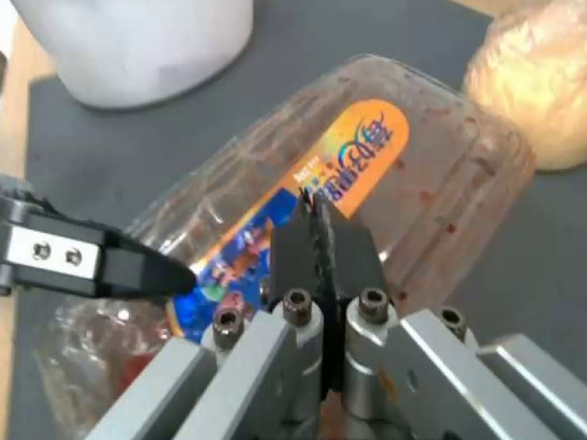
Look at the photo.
Prompt: What's the camera's distance to the point at <55, 318>?
Options: 5 inches | 3 inches | 2 inches | 7 inches
Response: 7 inches

Prompt: Find which of the point at <132, 191> and the point at <1, 359> lies farther from the camera.
Options: the point at <1, 359> | the point at <132, 191>
Response: the point at <132, 191>

Prompt: Which sits in front relative to the camera, the point at <33, 326> or the point at <30, 89>?
Options: the point at <30, 89> | the point at <33, 326>
Response: the point at <33, 326>

Prompt: 18 inches: is the point at <477, 81> farther than that from the camera?
Options: No | Yes
Response: No

Prompt: Find the distance between the point at <508, 86> and the point at <1, 359>.
Options: 4 inches | 2 inches | 7 inches | 11 inches
Response: 11 inches

